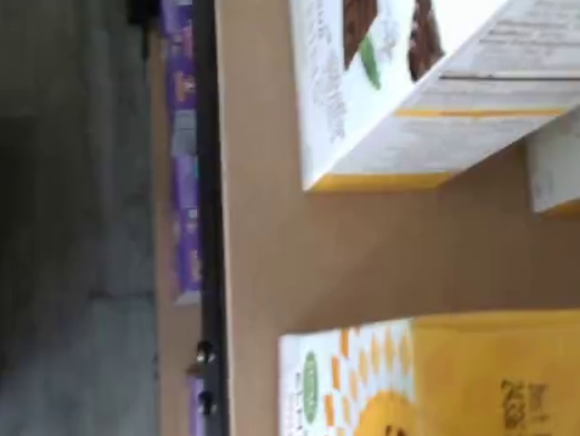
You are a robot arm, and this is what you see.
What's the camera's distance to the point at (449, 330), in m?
The estimated depth of the point at (449, 330) from the camera is 0.13m.

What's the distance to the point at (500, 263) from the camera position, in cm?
The z-distance from the camera to the point at (500, 263) is 28cm.

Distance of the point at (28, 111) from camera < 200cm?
yes

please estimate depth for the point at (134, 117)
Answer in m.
The point at (134, 117) lies at roughly 1.01m from the camera.

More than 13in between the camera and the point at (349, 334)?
no

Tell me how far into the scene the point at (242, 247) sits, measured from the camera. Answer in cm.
In this image, the depth of the point at (242, 247) is roughly 27cm.

